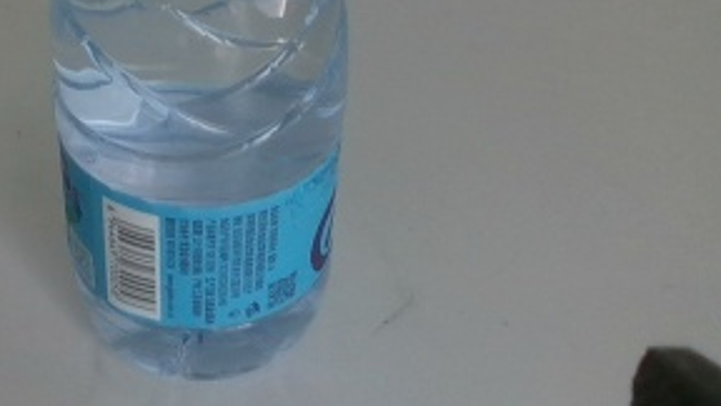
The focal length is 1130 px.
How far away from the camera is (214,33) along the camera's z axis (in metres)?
0.216

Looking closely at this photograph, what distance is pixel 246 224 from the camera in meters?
0.247

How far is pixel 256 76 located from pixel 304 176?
33mm

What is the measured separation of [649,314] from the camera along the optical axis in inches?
12.67

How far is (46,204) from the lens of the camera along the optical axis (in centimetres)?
32.3

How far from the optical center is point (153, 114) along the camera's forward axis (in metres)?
0.225

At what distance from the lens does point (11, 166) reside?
333 millimetres

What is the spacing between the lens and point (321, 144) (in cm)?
25.3

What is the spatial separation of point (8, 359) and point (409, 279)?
0.110 m

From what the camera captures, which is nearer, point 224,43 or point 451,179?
point 224,43

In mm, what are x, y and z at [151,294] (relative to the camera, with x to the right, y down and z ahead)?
(-48, 21, 257)

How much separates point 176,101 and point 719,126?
22.5 cm

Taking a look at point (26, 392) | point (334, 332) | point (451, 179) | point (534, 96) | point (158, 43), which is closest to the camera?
point (158, 43)

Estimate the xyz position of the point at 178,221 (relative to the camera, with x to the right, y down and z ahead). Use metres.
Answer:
(-0.039, 0.004, 0.242)

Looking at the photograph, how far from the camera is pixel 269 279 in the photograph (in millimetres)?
261

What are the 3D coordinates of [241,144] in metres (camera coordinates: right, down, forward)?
(-0.024, -0.012, 0.233)

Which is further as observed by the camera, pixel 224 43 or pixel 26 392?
pixel 26 392

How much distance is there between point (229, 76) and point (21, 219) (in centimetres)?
12.3

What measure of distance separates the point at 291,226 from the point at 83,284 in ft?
0.187

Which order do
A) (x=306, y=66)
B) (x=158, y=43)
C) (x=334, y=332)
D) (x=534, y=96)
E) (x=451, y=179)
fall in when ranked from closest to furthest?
(x=158, y=43)
(x=306, y=66)
(x=334, y=332)
(x=451, y=179)
(x=534, y=96)

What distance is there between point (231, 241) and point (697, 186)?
0.175 metres

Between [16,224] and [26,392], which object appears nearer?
[26,392]

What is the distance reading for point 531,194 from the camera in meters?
0.352
